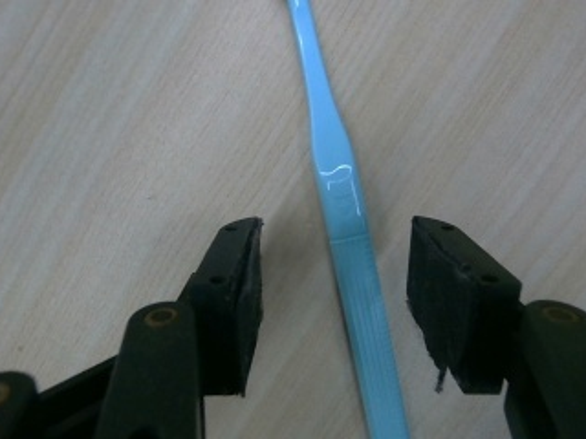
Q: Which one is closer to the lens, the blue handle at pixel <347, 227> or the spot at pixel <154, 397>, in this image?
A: spot at pixel <154, 397>
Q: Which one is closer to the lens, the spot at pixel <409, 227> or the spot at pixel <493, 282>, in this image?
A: spot at pixel <493, 282>
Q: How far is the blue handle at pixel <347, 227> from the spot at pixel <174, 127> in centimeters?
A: 6.1
